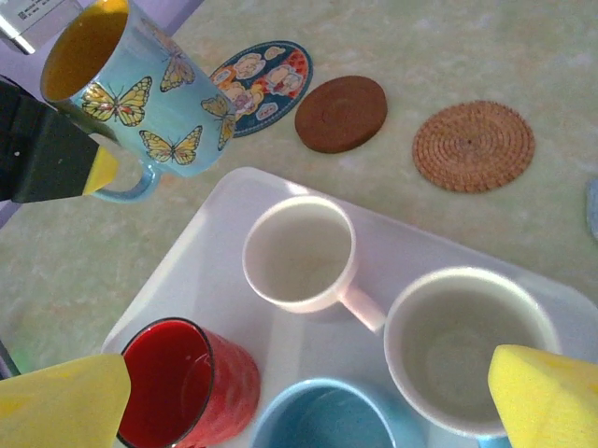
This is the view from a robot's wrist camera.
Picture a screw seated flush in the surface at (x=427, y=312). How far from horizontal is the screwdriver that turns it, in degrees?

4 degrees

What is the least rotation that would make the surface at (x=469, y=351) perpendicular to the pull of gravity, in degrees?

5 degrees

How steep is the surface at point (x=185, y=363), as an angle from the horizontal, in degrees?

88 degrees

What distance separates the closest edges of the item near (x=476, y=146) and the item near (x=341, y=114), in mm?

42 millimetres

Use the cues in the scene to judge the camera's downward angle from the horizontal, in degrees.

55 degrees

